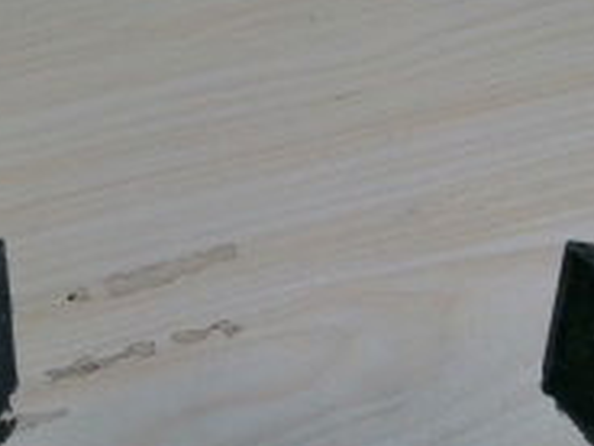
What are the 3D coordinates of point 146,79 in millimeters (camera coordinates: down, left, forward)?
(-55, 58, 265)

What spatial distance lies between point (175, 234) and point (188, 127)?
5.0cm

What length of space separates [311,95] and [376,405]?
0.123 m

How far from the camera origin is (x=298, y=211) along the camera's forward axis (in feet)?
0.724

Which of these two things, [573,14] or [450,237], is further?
[573,14]

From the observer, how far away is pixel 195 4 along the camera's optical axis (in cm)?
29.9

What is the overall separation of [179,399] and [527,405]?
87 millimetres

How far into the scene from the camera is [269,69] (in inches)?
10.54

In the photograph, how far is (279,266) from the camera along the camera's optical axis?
20.6 cm

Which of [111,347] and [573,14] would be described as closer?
[111,347]

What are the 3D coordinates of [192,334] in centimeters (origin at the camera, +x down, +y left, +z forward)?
(3.1, 2.9, 19.1)

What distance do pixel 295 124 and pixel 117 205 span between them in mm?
68

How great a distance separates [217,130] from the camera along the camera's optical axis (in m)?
0.245

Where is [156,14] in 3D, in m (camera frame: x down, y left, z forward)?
(-0.089, 0.060, 0.295)

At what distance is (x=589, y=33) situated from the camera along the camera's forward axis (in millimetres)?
278

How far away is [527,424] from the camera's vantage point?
0.573ft

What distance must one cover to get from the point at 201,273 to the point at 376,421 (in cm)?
6.6

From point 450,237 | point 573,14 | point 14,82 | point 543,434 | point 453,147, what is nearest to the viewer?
point 543,434

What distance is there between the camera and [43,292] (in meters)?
0.200

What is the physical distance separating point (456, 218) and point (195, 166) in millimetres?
85

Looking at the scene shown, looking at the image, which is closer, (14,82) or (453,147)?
(453,147)

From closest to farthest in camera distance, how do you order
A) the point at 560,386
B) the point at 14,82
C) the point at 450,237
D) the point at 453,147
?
the point at 560,386
the point at 450,237
the point at 453,147
the point at 14,82

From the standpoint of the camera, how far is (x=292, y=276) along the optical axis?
20.4 cm
